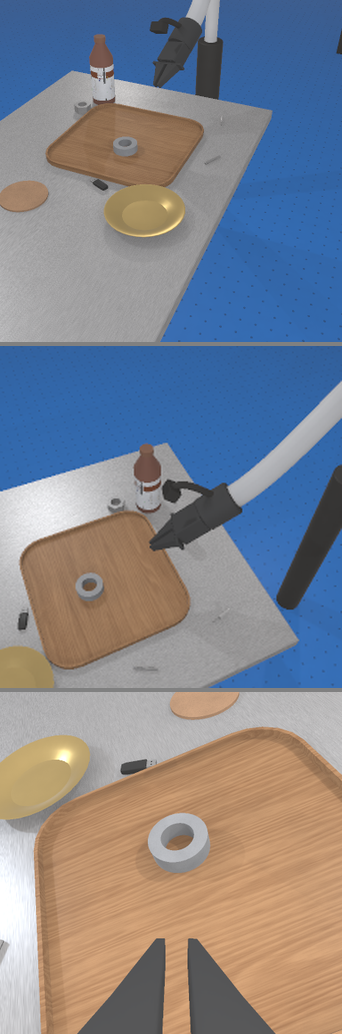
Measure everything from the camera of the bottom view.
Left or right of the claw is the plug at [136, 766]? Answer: Left.
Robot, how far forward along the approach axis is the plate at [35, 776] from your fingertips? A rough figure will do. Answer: About 33 cm.
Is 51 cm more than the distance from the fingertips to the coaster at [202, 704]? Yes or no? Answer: Yes.
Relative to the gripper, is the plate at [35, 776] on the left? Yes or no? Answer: Yes.
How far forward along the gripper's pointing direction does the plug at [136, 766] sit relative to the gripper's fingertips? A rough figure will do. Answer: About 29 cm.
